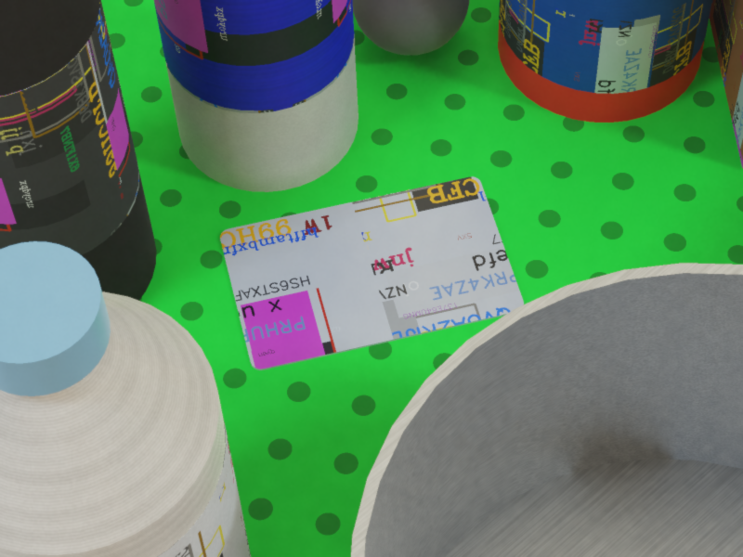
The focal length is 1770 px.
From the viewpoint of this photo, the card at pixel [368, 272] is 552 millimeters away.
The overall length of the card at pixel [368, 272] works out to 86 millimeters.
